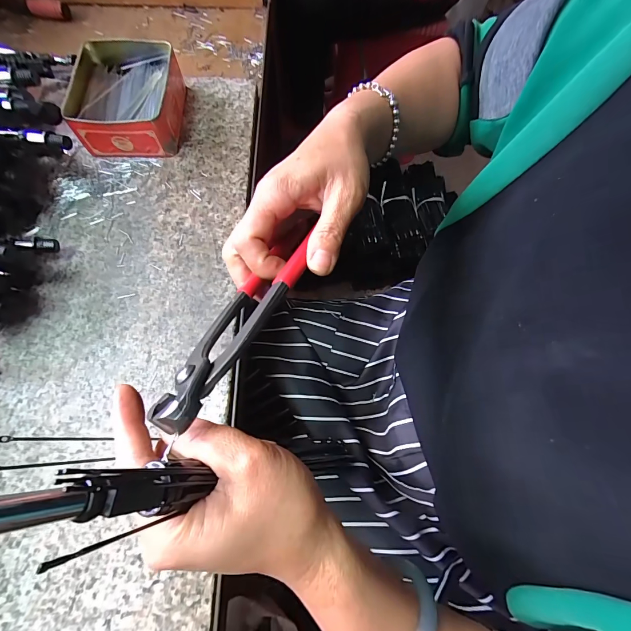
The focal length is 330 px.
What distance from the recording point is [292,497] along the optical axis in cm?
15.8

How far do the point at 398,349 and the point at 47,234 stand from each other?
15.00 inches

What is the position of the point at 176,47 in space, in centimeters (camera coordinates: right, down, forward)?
(-19.4, -37.7, 45.5)

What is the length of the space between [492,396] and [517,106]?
0.215 m

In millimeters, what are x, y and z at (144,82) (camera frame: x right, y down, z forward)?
(-193, -264, 366)

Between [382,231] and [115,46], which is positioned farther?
[382,231]

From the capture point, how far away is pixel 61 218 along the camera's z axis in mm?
339

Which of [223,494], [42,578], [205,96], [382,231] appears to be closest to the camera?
[223,494]

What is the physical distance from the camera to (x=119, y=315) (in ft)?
1.013

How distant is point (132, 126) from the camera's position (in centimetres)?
32.1

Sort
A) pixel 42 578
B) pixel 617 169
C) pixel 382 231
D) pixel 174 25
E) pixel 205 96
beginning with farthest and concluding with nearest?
pixel 382 231 > pixel 174 25 > pixel 205 96 > pixel 42 578 > pixel 617 169

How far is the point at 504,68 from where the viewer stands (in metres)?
0.248

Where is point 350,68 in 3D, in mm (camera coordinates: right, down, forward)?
(124, -862, 1129)

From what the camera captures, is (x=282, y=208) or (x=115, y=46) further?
(x=115, y=46)

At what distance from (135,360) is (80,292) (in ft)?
0.294

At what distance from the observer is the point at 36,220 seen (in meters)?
0.336

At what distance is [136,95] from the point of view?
36.3 centimetres

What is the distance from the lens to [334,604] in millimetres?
163

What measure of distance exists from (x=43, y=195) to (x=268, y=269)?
0.315 m

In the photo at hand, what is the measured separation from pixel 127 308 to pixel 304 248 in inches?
8.11

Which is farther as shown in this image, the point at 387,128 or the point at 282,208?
the point at 387,128

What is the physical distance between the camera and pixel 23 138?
0.945ft

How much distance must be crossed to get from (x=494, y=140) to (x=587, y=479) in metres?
0.263
